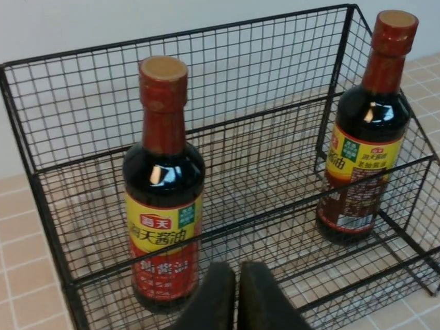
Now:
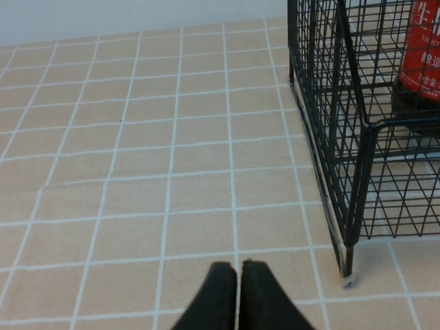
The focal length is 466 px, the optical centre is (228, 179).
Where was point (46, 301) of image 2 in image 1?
out of view
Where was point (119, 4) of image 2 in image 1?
out of view
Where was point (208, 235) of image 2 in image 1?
out of view
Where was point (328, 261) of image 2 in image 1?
out of view
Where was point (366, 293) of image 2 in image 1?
out of view
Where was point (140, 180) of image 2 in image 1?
out of view
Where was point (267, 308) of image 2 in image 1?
on the gripper
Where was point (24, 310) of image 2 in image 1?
out of view
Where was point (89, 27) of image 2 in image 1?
out of view
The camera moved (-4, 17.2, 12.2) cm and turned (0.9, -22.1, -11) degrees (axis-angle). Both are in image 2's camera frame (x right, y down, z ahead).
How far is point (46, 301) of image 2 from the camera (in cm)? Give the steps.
In image 1: out of view, so can't triangulate
Depth by eye: about 28.4 cm
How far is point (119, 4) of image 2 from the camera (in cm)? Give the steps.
In image 1: out of view, so can't triangulate
Depth by eye: about 54.9 cm
